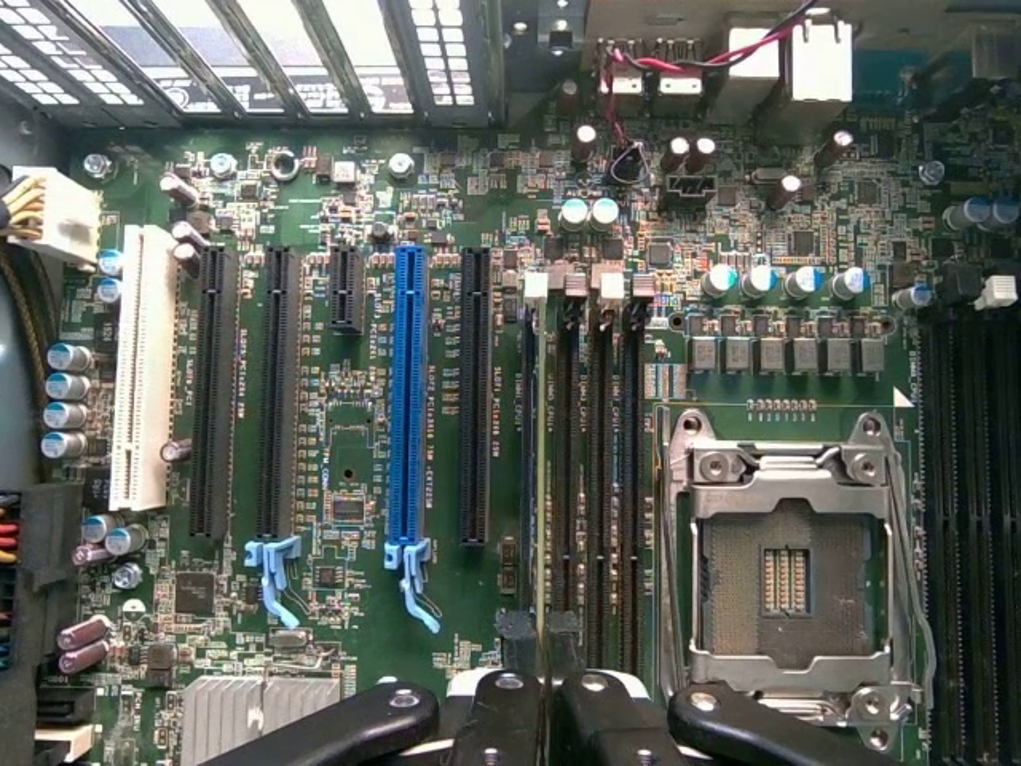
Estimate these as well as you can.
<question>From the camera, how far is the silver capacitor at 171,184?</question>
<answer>19.3 cm</answer>
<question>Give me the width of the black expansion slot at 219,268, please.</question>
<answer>1.2 cm</answer>
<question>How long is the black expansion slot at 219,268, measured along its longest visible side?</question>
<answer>8.9 cm</answer>
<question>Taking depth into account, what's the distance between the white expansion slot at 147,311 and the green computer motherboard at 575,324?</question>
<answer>13.0 cm</answer>
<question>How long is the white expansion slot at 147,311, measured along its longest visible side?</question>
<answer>8.5 cm</answer>
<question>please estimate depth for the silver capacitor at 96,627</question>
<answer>19.1 cm</answer>
